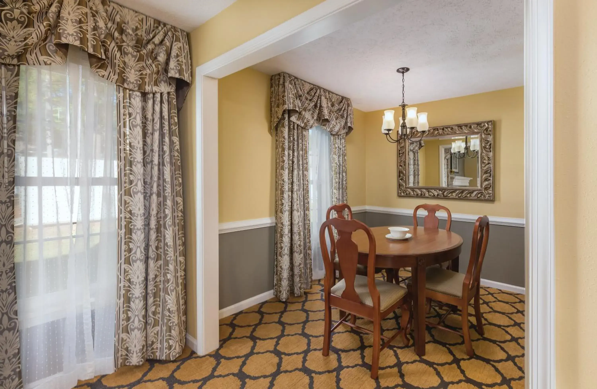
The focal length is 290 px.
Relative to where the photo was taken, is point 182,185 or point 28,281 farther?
point 182,185

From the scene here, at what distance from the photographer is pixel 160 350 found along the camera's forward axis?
7.04 feet

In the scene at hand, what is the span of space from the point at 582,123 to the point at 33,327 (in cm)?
269

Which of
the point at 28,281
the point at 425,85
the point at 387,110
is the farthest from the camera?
the point at 387,110

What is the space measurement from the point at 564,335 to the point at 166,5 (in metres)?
2.55

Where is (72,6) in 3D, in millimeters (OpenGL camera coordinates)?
(-1325, 1102, -1711)

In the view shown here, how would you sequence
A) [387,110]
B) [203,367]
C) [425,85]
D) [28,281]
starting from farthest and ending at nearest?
[387,110]
[425,85]
[203,367]
[28,281]

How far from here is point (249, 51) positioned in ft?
5.94

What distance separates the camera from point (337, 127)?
3.95 metres

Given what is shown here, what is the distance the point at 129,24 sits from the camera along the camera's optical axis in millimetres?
2006

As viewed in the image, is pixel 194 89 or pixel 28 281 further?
pixel 194 89

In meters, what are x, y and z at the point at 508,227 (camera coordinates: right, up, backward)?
(2.57, -0.41, -3.57)

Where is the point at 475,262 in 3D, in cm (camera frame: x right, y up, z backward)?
(138, -53, -228)

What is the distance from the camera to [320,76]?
10.7ft

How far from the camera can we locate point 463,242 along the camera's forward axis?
3277mm

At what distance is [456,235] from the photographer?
2.86 meters

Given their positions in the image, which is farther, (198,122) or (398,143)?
(398,143)

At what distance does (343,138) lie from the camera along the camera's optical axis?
421cm

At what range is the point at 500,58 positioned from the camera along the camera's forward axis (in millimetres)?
2732

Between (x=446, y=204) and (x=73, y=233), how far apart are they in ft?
13.5

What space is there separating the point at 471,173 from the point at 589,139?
3.50 metres

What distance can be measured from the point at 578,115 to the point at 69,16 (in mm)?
2402

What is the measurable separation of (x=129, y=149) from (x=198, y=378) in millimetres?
1620
